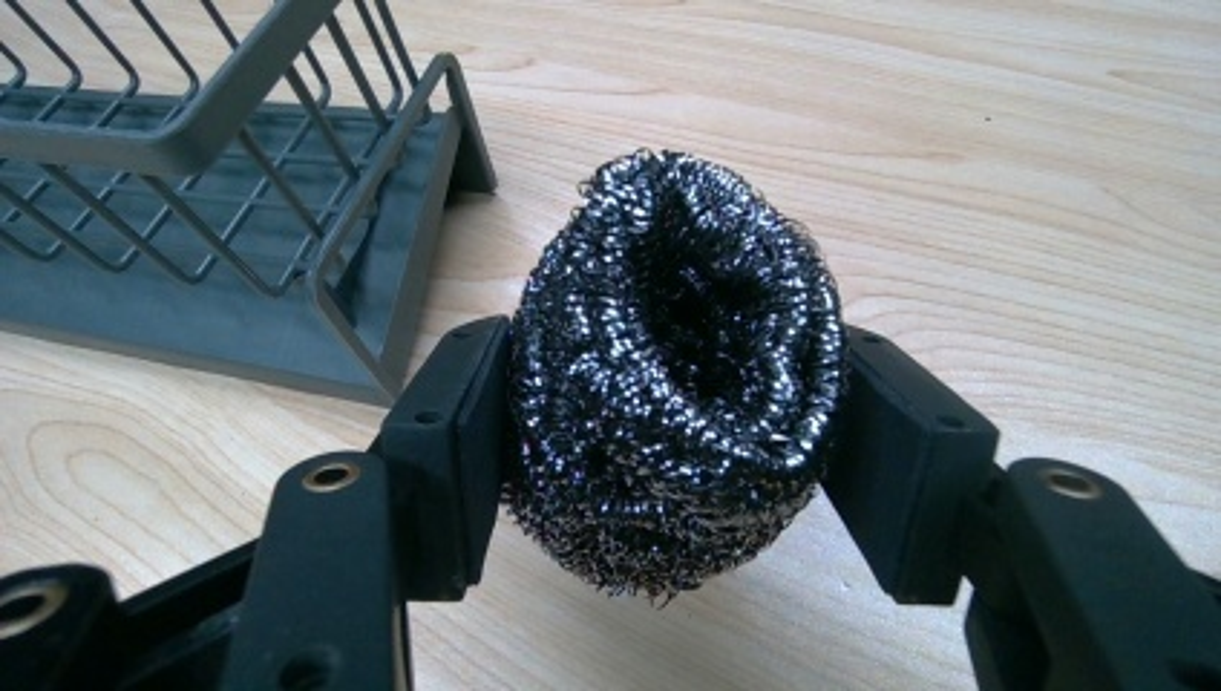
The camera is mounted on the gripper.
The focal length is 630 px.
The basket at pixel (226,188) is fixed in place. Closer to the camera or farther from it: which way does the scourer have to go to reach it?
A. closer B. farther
B. farther

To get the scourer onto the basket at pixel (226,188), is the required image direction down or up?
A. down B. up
B. up

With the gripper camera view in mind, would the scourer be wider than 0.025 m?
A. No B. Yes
B. Yes

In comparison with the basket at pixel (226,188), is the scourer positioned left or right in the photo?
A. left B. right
B. right

